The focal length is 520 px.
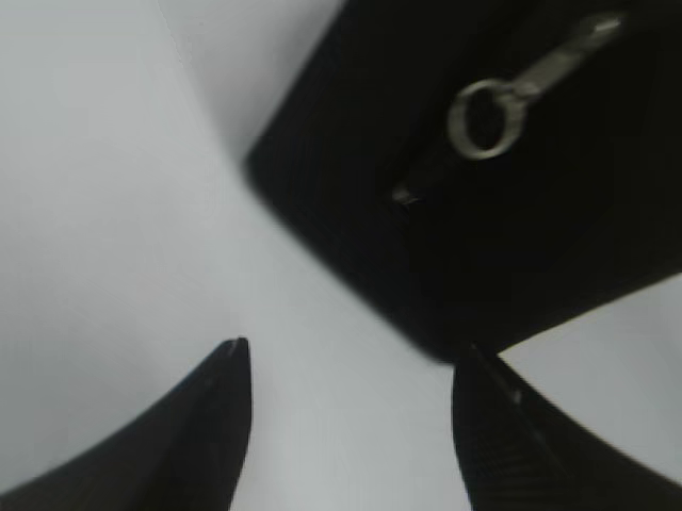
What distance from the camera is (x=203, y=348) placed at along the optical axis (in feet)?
0.598

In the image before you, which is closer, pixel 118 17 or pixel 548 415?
pixel 548 415

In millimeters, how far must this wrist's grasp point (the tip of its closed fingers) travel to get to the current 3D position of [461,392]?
25

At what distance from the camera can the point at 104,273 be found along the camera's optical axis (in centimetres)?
17.9

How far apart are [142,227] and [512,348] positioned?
0.156 m

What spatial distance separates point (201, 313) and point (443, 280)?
0.327ft

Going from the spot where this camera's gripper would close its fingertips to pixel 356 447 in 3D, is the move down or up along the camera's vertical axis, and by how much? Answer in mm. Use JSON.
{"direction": "down", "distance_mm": 41}

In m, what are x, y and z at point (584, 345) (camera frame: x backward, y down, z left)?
(-0.234, 0.047, -0.107)

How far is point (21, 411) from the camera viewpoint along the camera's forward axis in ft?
0.522

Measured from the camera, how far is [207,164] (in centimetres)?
21.0

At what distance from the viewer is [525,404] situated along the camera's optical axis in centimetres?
8.9

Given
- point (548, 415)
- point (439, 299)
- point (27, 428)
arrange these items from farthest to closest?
point (439, 299) > point (27, 428) > point (548, 415)

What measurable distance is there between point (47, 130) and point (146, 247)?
0.180ft

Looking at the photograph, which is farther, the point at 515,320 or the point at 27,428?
the point at 515,320

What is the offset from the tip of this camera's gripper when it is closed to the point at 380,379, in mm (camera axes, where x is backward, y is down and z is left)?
(-80, 21, -12)

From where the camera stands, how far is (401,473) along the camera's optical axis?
18.9cm

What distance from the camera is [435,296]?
21.8 cm

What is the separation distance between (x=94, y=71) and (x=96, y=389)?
0.119 metres

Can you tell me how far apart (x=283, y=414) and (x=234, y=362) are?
8.8 cm

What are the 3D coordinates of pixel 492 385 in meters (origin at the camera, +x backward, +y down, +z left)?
(-0.095, 0.026, -0.027)

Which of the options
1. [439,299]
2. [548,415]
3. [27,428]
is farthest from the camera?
[439,299]

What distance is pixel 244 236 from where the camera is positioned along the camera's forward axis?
20.4 cm

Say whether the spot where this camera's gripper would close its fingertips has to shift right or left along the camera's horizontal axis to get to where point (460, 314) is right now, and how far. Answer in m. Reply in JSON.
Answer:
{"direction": "right", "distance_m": 0.046}

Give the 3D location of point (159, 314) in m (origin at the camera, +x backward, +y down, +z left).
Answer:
(-0.181, 0.025, 0.064)

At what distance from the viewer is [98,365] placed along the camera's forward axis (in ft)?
0.554

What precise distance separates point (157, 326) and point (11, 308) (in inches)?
1.73

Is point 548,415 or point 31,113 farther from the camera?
point 31,113
